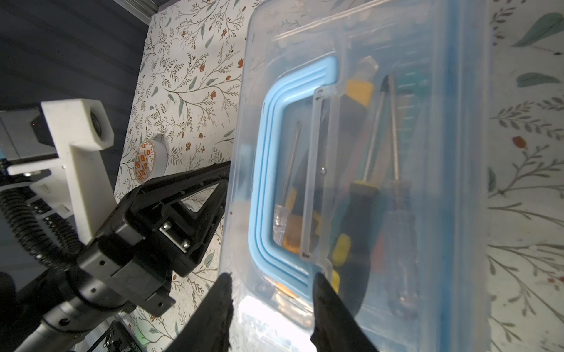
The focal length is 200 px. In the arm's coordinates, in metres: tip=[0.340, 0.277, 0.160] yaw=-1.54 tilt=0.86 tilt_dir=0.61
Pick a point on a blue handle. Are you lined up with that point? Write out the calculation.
Blue handle: at (302, 88)
Going straight down, the gripper lands at: (341, 246)
Gap right in the picture ≈ 0.013 m (measured parallel to the ground, though from here the point appears left of the landing spot)
Gap up in the picture ≈ 0.105 m
Picture right, in the arm's axes = (cos(yaw), sin(yaw)) = (cos(-1.54), sin(-1.54)) = (0.031, -1.000)
Picture up, in the arm's axes = (-sin(yaw), cos(yaw)) = (1.000, 0.031)
Move = gap right * picture right + gap up * picture up = 0.013 * (0.031, -1.000) + 0.105 * (1.000, 0.031) = (0.105, -0.010) m
Target = tip + move = (0.340, 0.277) + (0.105, -0.010) = (0.445, 0.267) m
Distance to move = sqrt(0.105^2 + (-0.010)^2) = 0.105 m
Lined up (within 0.02 m)? 0.105 >= 0.02, so no
